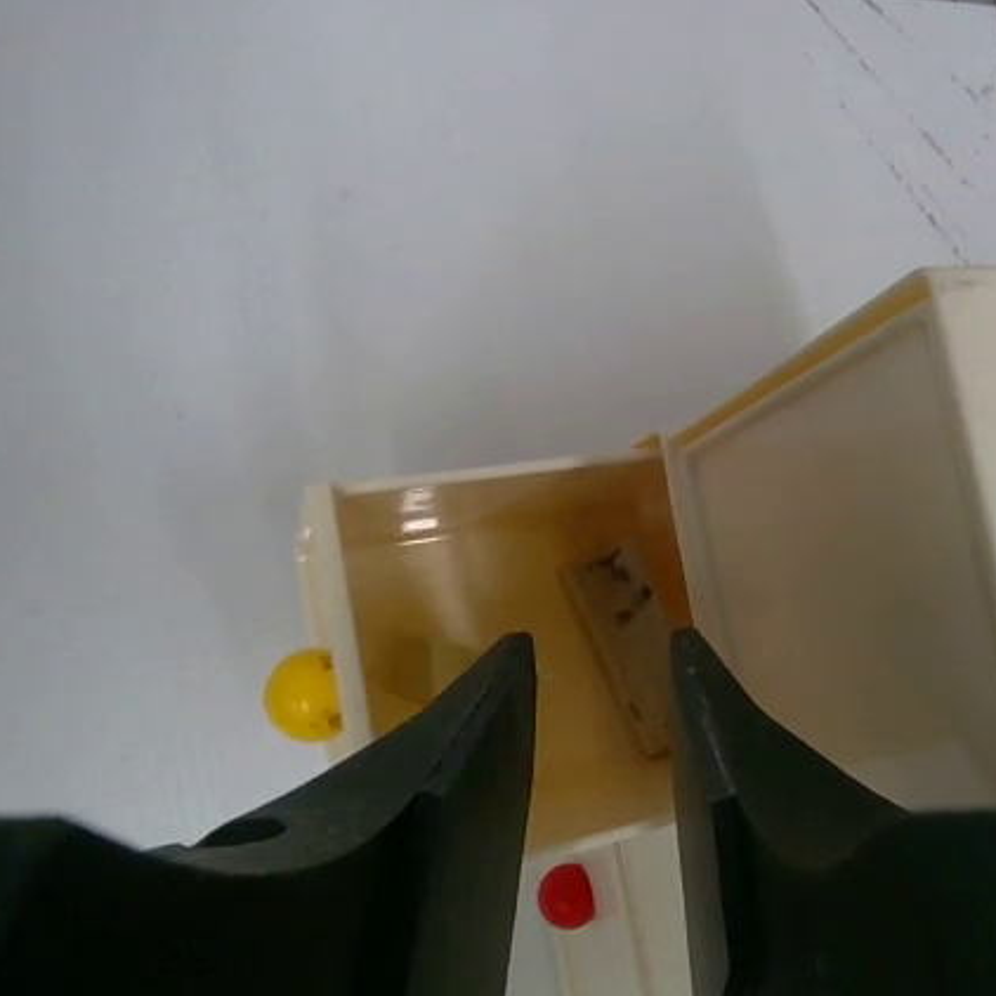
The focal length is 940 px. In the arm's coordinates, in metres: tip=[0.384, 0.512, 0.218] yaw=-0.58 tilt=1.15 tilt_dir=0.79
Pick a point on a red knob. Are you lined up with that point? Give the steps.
Red knob: pixel (565, 893)
Where the gripper would land if lowered vertically: (400, 703)
Gap right in the image ≈ 0.044 m
Gap up in the image ≈ -0.057 m
Image right, in the arm's axes = (cos(yaw), sin(yaw)) = (cos(-0.58), sin(-0.58)) = (0.836, -0.548)
Image up, in the arm's axes = (-sin(yaw), cos(yaw)) = (0.548, 0.836)
Move = gap right · image right + gap up · image up = 0.044 · (0.836, -0.548) + (-0.057) · (0.548, 0.836) = (0.006, -0.072) m
Target = tip + move = (0.384, 0.512) + (0.006, -0.072) = (0.390, 0.440) m
Length of the move = √(0.006² + (-0.072)²) = 0.072 m
Lined up (within 0.02 m)? 0.072 ≥ 0.02, so no
